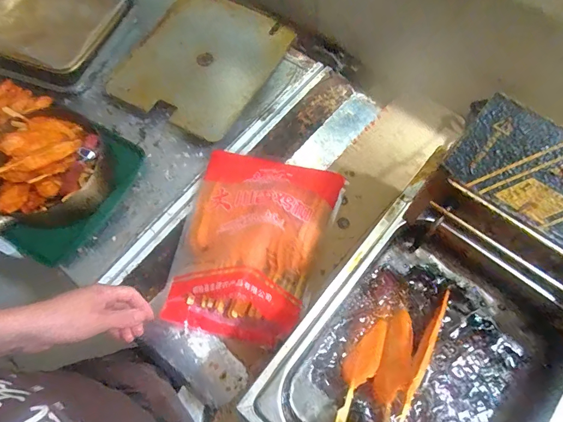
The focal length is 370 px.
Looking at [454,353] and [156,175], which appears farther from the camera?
[156,175]

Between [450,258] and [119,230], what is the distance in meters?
0.565

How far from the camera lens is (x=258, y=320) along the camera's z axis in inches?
22.67

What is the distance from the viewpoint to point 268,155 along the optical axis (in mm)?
721

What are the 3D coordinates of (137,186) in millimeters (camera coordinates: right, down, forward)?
(-277, -47, 705)

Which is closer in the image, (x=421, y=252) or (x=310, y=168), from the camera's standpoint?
(x=421, y=252)

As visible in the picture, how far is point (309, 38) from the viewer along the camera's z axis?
0.904 meters

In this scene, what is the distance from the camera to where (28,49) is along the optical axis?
2.648 ft

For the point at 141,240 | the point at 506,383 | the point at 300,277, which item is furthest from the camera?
the point at 141,240

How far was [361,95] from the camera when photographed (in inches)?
31.07

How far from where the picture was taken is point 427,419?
0.456 metres

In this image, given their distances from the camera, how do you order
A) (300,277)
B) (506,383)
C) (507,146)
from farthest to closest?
1. (300,277)
2. (506,383)
3. (507,146)

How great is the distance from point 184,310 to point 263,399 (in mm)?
238

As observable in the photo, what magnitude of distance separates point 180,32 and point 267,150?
1.168ft

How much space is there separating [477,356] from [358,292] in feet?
0.567

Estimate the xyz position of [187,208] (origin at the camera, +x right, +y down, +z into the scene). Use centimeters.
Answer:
(-17.4, -0.5, 67.9)

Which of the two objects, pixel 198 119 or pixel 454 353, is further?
pixel 198 119

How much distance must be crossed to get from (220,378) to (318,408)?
0.597 ft

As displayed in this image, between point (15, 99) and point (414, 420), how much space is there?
0.906m

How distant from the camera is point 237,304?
1.924 ft

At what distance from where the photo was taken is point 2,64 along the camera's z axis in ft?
2.642

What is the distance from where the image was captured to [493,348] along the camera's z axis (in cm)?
48.6

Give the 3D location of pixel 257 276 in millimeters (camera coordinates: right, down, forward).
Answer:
(-33, 90, 505)
